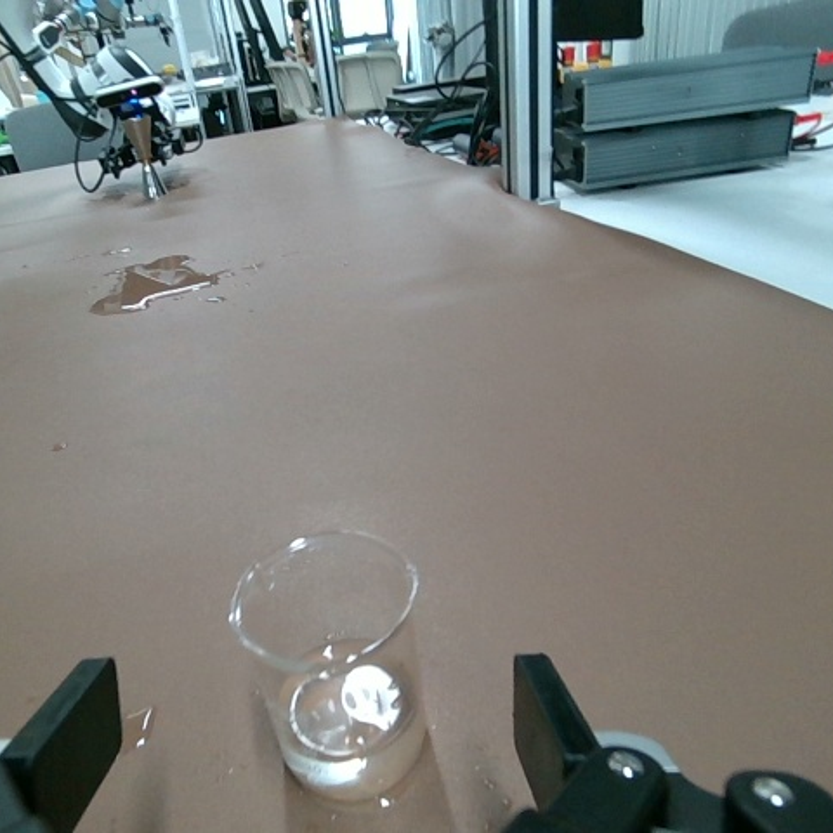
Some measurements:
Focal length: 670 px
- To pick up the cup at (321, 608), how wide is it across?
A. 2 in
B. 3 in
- A.
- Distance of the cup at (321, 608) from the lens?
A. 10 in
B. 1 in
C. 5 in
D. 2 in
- A.
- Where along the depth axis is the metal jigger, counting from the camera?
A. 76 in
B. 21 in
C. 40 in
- C.
